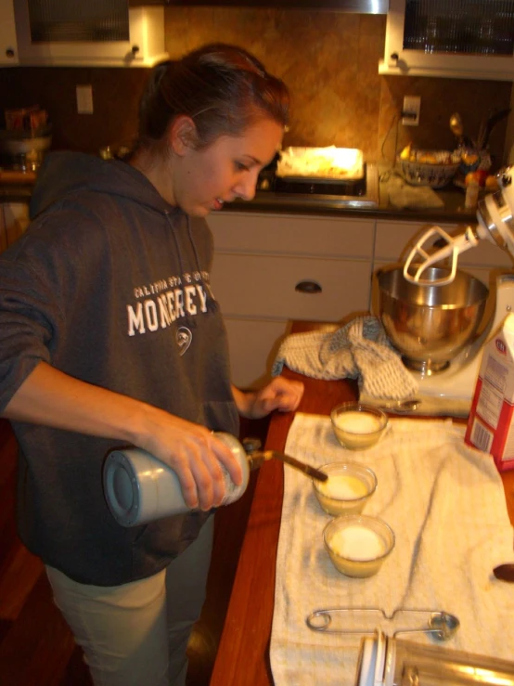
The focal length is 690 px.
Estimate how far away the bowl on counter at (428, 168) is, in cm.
271.3
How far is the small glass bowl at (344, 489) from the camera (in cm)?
99.9
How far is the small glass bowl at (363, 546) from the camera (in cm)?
88.8
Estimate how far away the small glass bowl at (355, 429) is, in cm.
115.0
